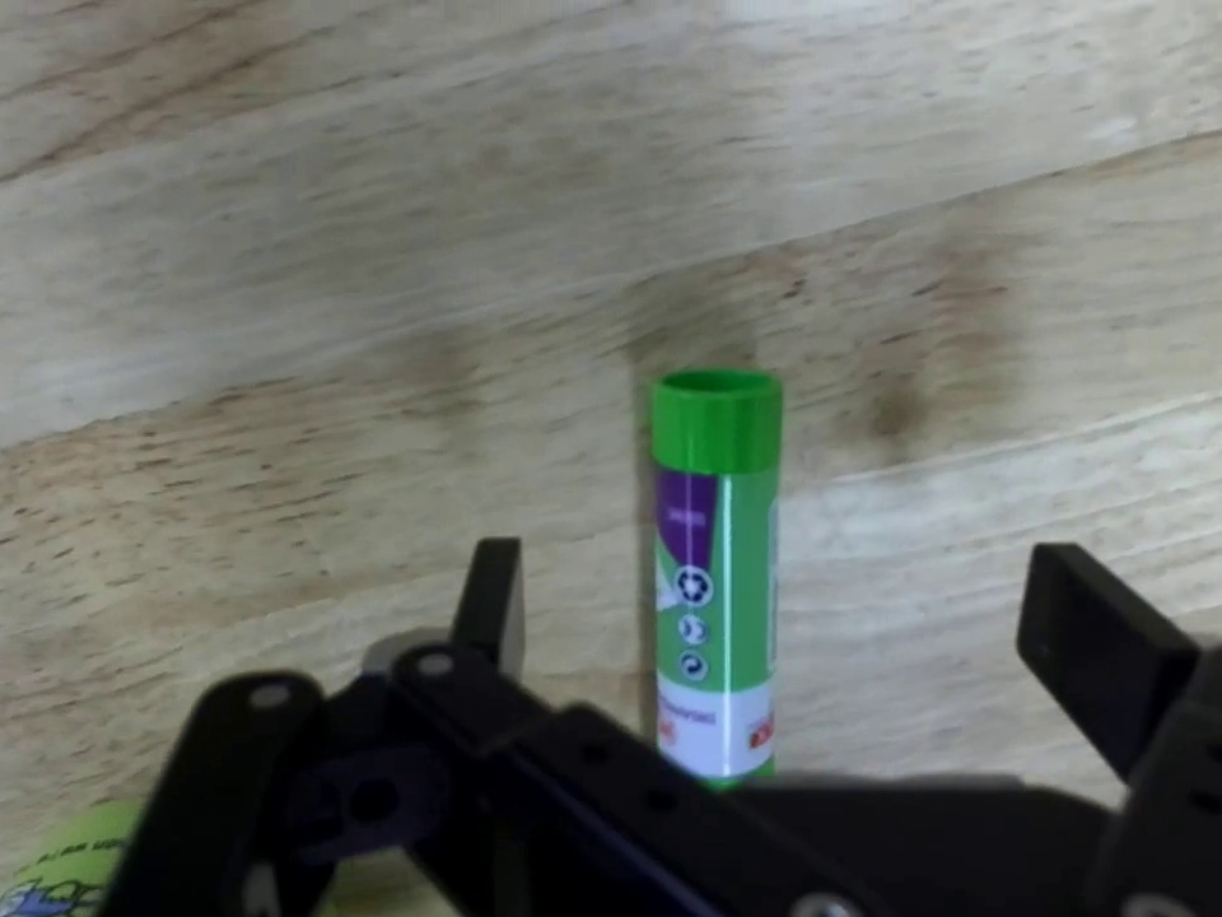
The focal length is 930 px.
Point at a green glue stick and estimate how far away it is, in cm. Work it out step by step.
Position in the image: (719, 405)
Opposite edges: (656, 578), (774, 578)
Size in the image = 774 - 656 = 118 px
Physical size ≈ 2.3 cm
Distance from the camera = focal length × physical size / size in the image = 930 × 2.3 / 118 = 18.1 cm
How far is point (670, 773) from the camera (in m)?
0.089
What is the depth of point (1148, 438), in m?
0.199
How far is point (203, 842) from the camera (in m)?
0.086
